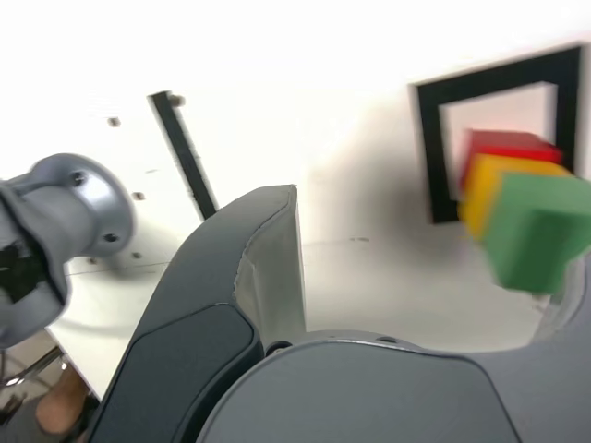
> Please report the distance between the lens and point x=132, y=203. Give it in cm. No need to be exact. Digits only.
33
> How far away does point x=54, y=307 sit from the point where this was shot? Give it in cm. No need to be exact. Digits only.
27
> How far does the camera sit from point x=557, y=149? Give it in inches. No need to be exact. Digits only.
9
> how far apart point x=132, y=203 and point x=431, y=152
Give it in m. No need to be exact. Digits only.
0.26
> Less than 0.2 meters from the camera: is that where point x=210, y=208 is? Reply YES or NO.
NO.
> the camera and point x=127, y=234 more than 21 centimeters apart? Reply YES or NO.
YES.
